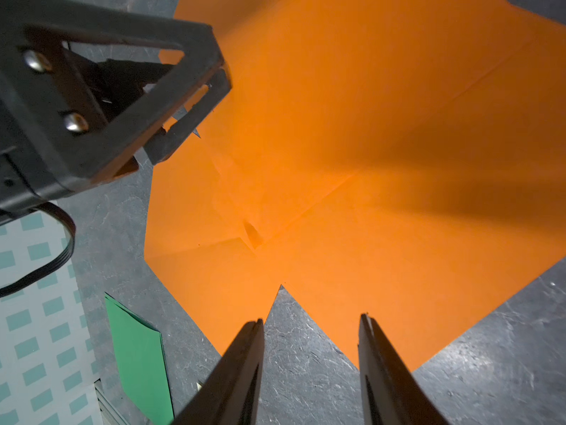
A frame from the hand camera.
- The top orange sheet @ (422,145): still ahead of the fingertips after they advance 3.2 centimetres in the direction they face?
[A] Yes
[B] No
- A
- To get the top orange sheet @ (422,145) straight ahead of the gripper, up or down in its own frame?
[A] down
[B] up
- B
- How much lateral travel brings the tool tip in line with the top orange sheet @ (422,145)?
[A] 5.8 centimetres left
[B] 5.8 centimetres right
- B
